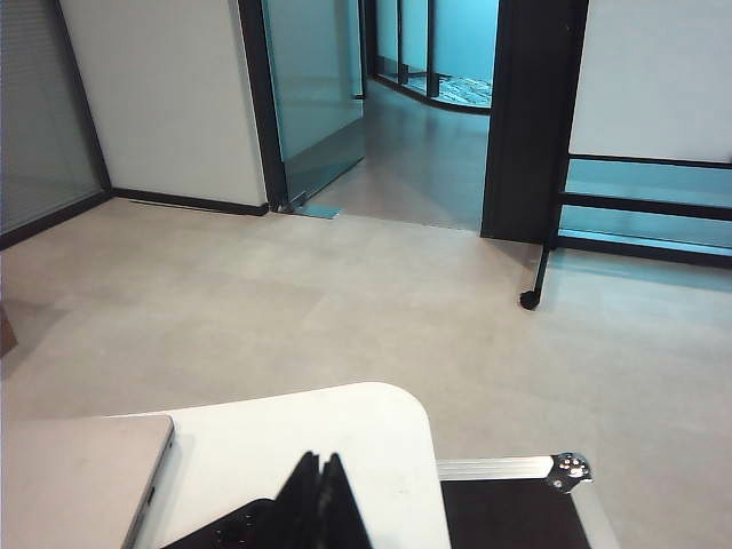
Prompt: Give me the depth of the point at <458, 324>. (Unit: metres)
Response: I'd say 1.689 metres.

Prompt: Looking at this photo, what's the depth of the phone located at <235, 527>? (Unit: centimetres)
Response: It's 31.8 centimetres away.

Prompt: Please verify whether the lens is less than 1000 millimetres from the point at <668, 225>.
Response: No

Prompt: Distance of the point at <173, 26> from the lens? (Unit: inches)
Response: 88.2 inches or so.

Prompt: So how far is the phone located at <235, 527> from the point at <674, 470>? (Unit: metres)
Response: About 1.172 metres, straight-line.

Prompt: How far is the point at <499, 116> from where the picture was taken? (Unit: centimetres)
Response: Somewhere near 199.0 centimetres.

